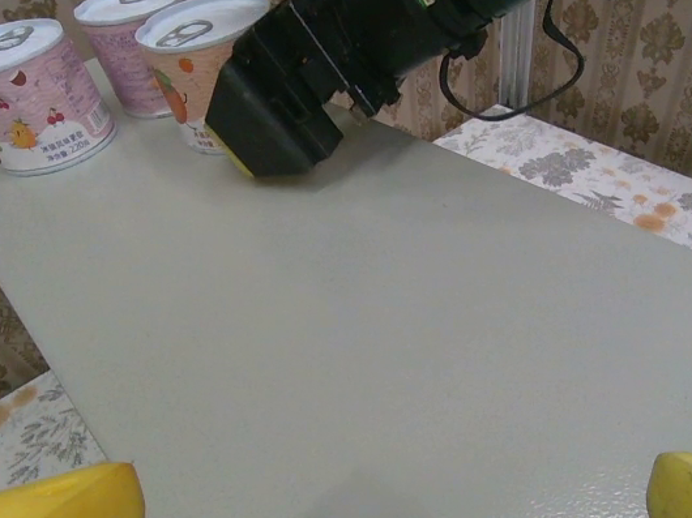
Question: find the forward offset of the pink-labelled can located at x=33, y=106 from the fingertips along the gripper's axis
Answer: Approximately 0.230 m.

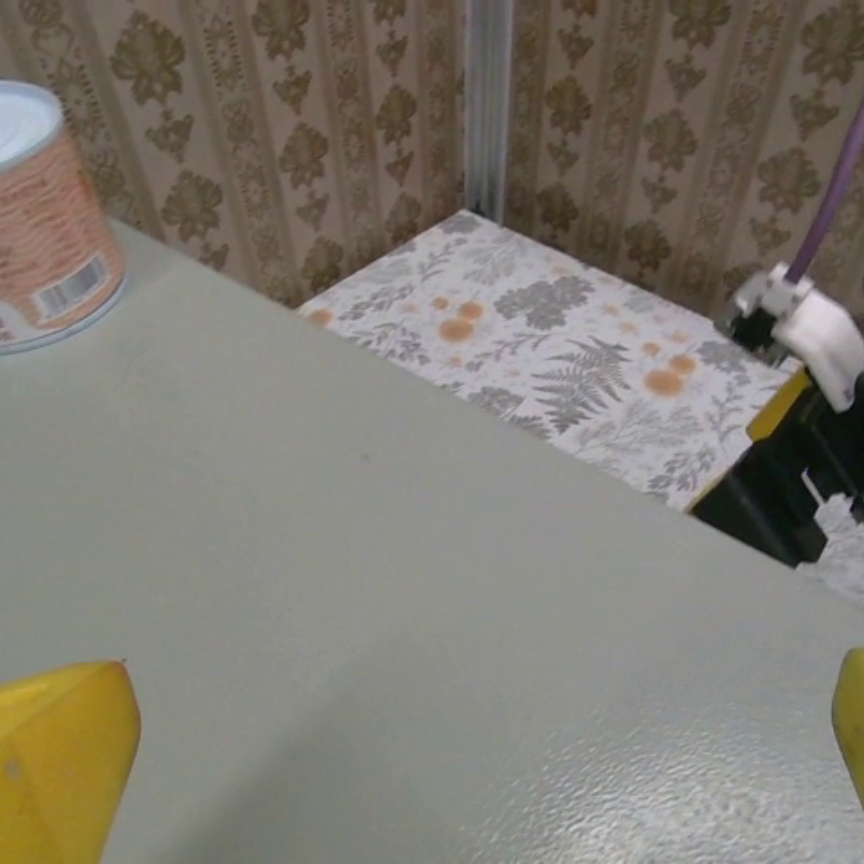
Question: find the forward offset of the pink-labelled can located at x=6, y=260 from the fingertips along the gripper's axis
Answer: Approximately 0.154 m.

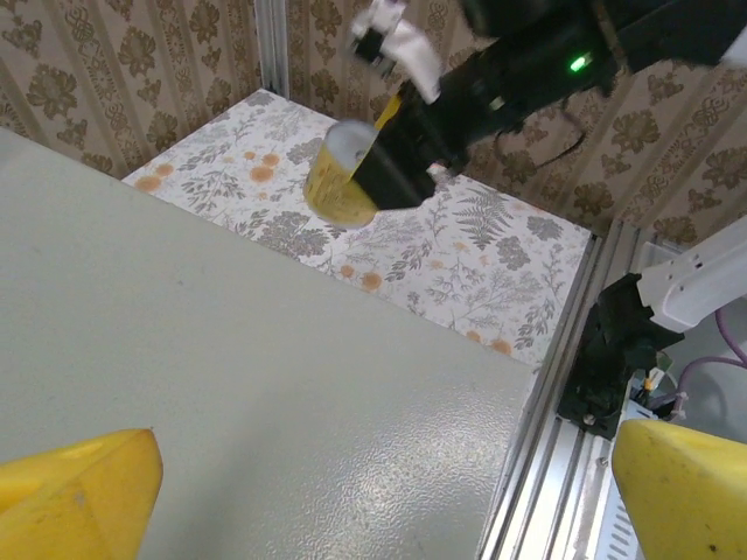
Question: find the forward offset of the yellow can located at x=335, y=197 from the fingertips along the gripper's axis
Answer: Approximately 0.314 m.

